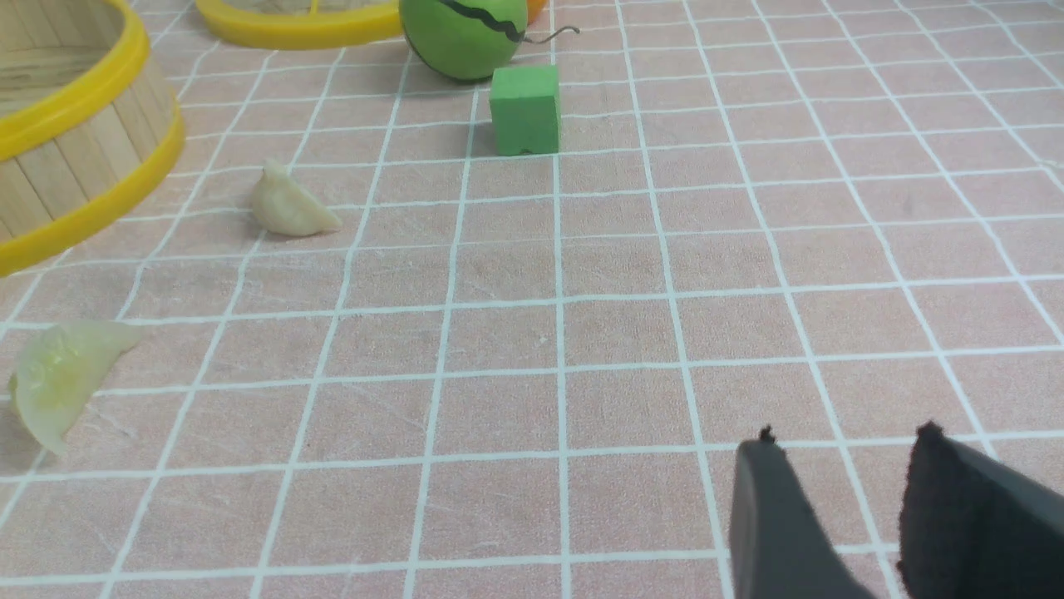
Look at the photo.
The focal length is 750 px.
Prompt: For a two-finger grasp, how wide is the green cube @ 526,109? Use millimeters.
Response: 37 mm

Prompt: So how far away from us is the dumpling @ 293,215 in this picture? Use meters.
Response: 0.37 m

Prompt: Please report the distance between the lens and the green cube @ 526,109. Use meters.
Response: 0.40 m

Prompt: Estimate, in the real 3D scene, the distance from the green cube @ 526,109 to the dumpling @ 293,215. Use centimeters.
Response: 13 cm

